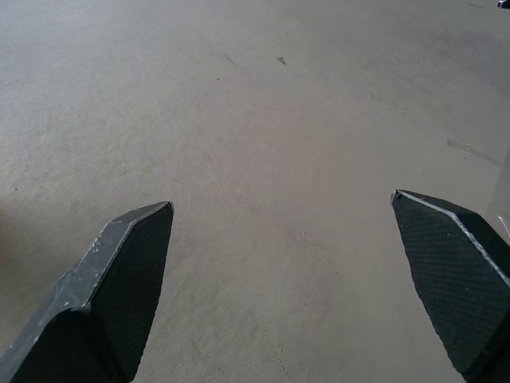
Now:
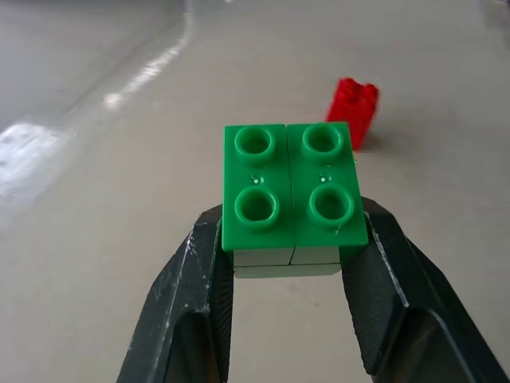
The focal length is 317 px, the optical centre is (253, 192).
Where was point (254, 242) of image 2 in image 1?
moved
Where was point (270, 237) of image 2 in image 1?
moved
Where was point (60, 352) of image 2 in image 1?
[25, 25]
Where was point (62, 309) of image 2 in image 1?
[39, 11]
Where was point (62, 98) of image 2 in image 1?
out of view
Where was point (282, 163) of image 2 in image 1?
moved
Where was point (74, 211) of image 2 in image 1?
out of view
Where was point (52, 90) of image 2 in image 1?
out of view
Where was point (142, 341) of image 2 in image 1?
on the gripper
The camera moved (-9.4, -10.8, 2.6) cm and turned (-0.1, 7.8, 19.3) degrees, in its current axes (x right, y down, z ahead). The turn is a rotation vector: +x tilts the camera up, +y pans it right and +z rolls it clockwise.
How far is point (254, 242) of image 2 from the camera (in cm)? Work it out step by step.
In image 1: it moved, so can't triangulate
Estimated depth: about 7.2 cm
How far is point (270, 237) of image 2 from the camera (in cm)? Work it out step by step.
In image 1: it moved, so can't triangulate
Estimated depth: about 7.2 cm
